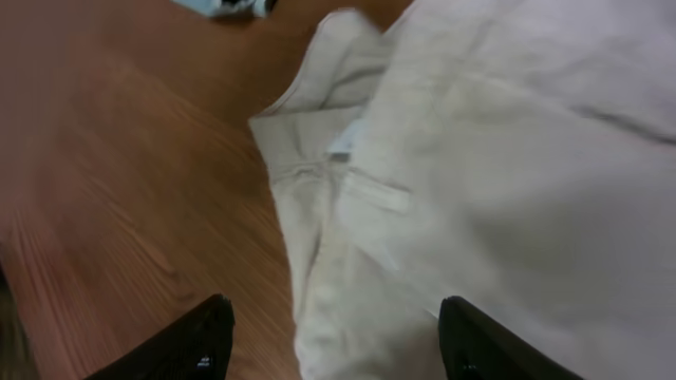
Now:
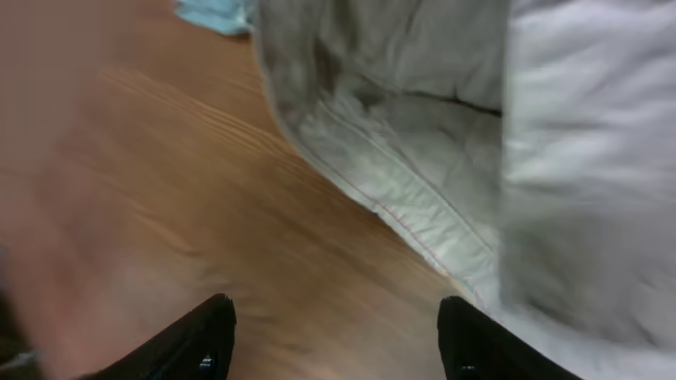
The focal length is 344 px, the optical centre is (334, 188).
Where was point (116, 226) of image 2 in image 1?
[103, 233]
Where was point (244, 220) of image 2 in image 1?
[225, 241]
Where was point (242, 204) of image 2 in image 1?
[223, 222]
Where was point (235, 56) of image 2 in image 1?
[218, 43]
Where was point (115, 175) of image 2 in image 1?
[103, 177]
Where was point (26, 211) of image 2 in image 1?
[27, 208]
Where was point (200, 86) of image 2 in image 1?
[182, 78]
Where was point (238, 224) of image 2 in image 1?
[218, 245]
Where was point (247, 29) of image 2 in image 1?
[228, 11]
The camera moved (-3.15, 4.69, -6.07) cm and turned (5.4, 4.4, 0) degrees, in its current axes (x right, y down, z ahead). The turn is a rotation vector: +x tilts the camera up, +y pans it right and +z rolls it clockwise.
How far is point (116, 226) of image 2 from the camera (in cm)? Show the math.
Match in image 1: (103, 233)
Lens distortion: small
Corrected for the turn = (103, 233) rotated by (-5.4, -4.4, 0) degrees = (58, 270)
Disparity in x = 58 - 116 = -58 px
Pixels from centre = 58 - 334 = -276 px
Depth = (focal length * move right - pixels from centre * move ahead) / disparity = (344 * (-3.15) - (-276) * (-6.07)) / (-58) = (-1083.6 - 1675.32) / (-58) = -2758.92 / (-58) = 47.6 cm
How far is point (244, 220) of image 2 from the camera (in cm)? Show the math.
Match in image 1: (225, 241)
Lens distortion: small
Corrected for the turn = (225, 241) rotated by (-5.4, -4.4, 0) degrees = (193, 277)
Disparity in y = 277 - 220 = 57 px
Pixels from centre = 277 - 188 = 89 px
Depth = (focal length * move down - pixels from centre * move ahead) / disparity = (344 * 4.69 - 89 * (-6.07)) / 57 = (1613.36 - (-540.23)) / 57 = 2153.59 / 57 = 37.8 cm
